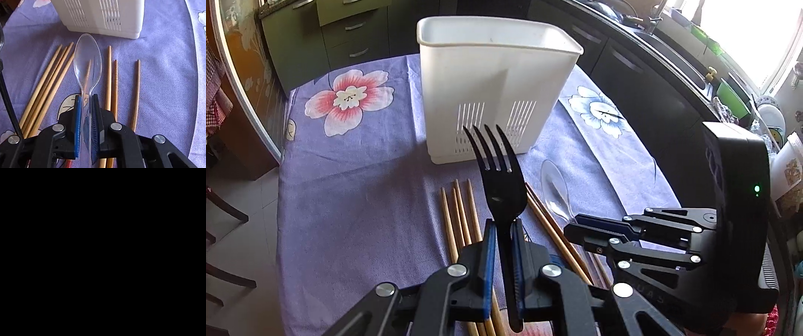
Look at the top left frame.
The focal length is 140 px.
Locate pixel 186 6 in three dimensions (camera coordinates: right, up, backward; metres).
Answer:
(0.178, 0.148, -0.222)

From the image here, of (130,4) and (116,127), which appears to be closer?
(116,127)

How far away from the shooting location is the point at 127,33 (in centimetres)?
19.0

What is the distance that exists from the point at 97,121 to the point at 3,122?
0.191 m

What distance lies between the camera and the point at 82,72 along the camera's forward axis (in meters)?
0.146

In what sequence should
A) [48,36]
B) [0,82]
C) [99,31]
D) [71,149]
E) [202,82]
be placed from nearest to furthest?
[71,149] < [0,82] < [202,82] < [99,31] < [48,36]

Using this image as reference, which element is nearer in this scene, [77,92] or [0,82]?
[0,82]

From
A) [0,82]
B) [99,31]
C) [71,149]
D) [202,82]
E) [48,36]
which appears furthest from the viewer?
[48,36]

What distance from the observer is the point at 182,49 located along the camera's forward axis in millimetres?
189

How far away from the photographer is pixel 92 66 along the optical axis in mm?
148

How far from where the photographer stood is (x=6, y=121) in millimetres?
184

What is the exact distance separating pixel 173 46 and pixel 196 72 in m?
0.054

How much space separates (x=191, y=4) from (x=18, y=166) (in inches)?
13.83

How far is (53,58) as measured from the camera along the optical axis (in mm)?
213

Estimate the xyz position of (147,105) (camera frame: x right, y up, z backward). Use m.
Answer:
(0.056, -0.027, -0.169)

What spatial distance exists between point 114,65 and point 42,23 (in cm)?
18.5

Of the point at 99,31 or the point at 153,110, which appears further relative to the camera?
the point at 99,31

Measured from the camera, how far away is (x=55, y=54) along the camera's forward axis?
215 millimetres

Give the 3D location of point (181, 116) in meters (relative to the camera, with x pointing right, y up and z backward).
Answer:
(0.099, -0.042, -0.156)

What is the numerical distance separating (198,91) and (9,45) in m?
0.363

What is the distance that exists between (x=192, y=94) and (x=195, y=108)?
1.9cm

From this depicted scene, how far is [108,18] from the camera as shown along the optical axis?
0.564ft

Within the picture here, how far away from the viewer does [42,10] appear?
0.284 m
